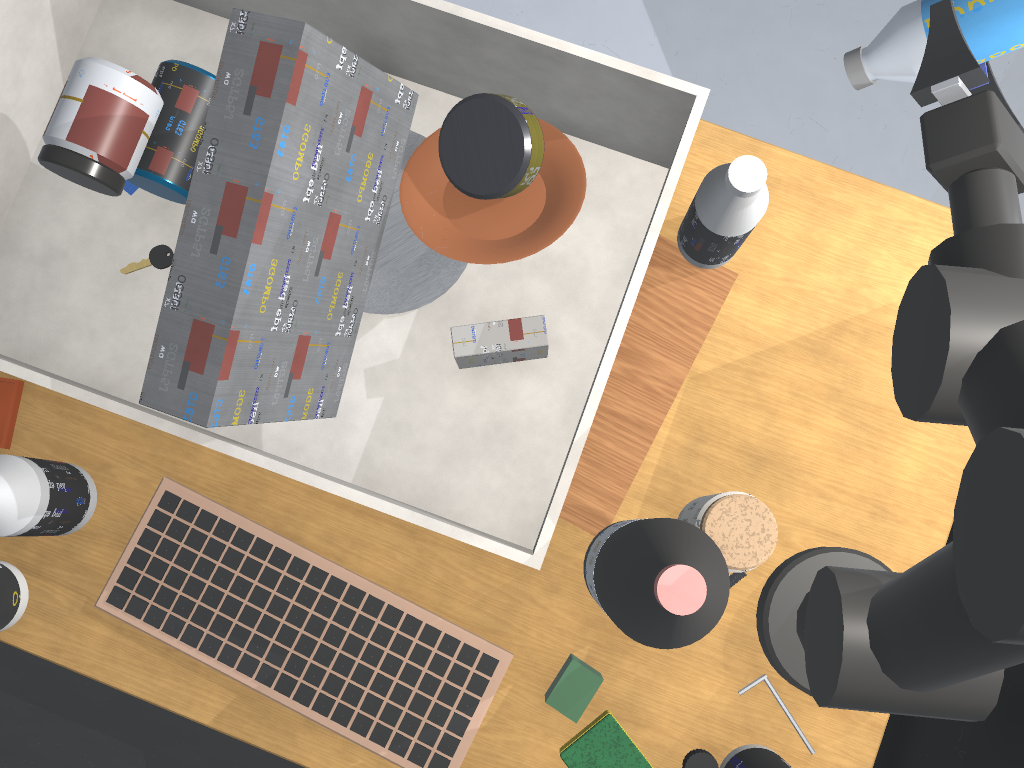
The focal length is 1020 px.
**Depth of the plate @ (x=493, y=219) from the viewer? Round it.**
Around 86 cm.

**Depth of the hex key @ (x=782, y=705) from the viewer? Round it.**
Around 90 cm.

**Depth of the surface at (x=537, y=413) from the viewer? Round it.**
Around 94 cm.

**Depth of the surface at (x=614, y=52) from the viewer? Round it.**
Around 180 cm.

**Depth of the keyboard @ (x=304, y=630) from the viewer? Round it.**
Around 91 cm.

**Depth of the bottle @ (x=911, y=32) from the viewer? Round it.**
Around 72 cm.

